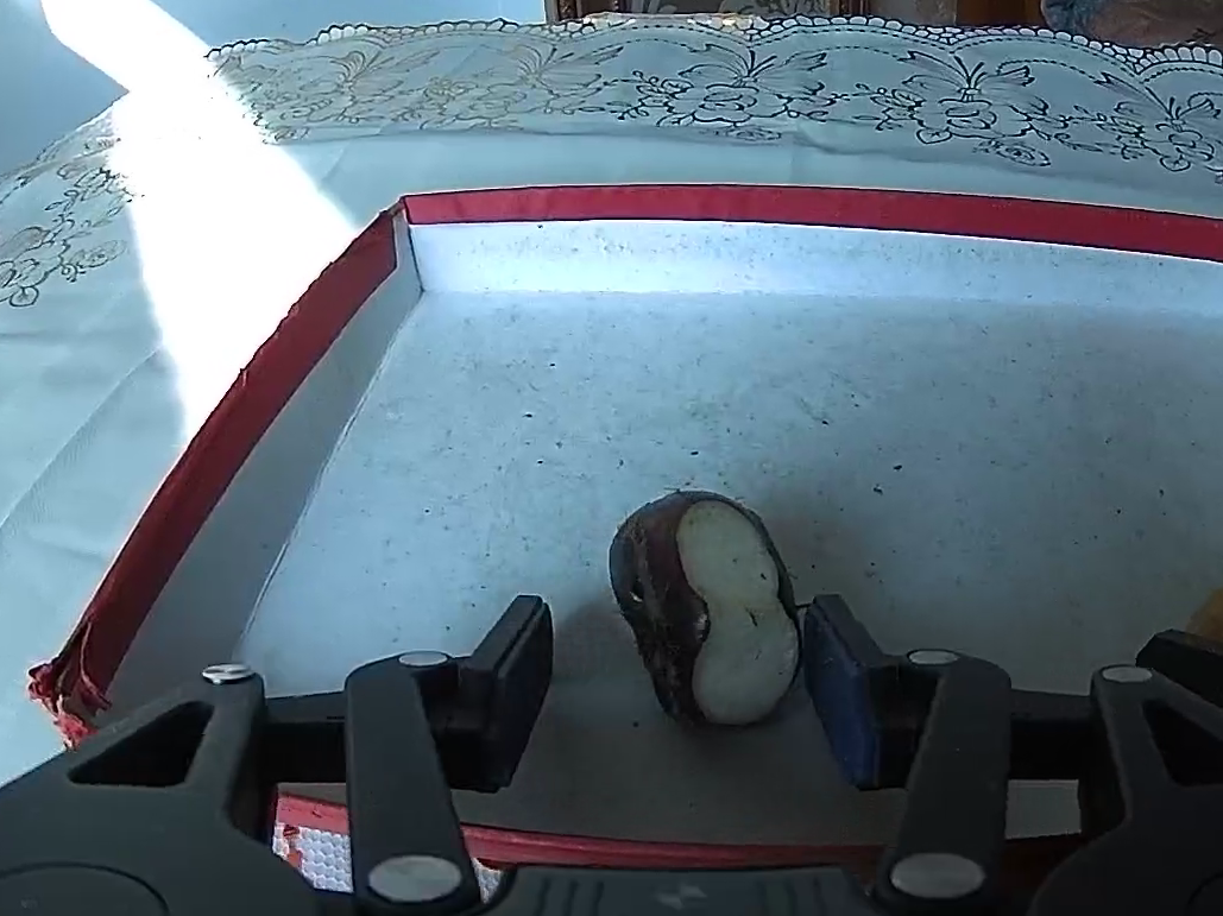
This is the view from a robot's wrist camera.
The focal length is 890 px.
Along whichever side is longest, how long is the dark half-peeled fruit at pixel [698, 575]? Roughly is fine. Answer in a sentence.

The longest visible dimension of the dark half-peeled fruit at pixel [698, 575] is 4cm.

Give me the range from the camera to the dark half-peeled fruit at pixel [698, 575]. Roughly is fine. Answer in a sentence.

The camera is separated from the dark half-peeled fruit at pixel [698, 575] by 14cm.

